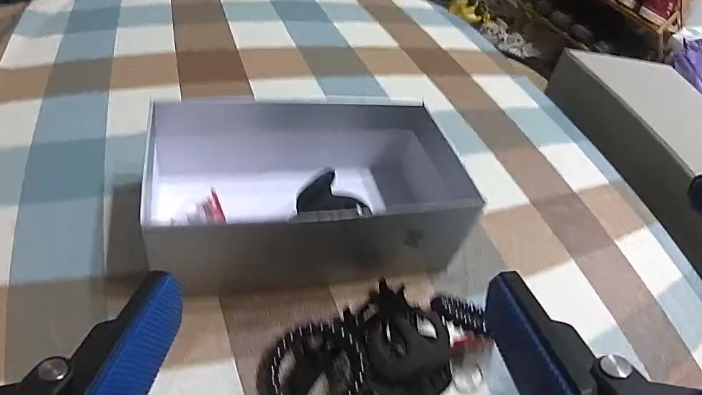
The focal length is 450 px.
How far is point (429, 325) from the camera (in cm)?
22.2
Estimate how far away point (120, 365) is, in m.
0.07
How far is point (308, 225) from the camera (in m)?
0.21
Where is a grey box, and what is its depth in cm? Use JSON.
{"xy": [259, 153], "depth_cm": 29.6}
